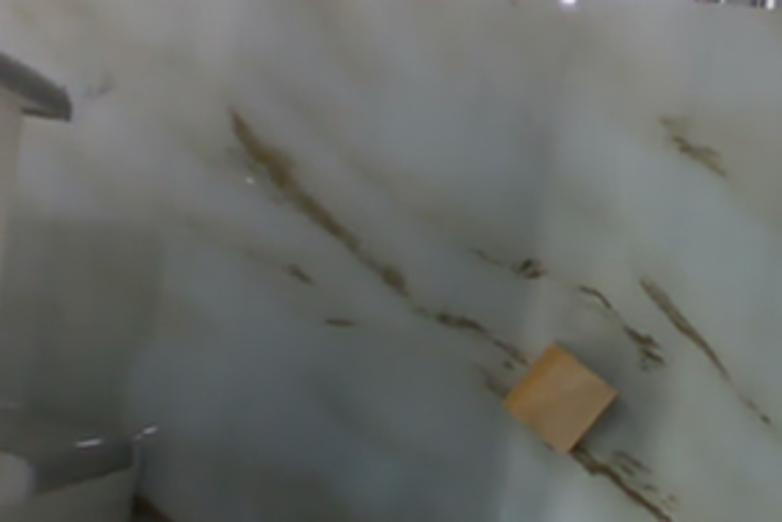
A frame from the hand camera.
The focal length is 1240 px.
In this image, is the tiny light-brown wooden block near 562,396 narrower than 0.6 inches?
no
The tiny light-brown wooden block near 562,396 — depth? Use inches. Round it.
Around 17 inches.
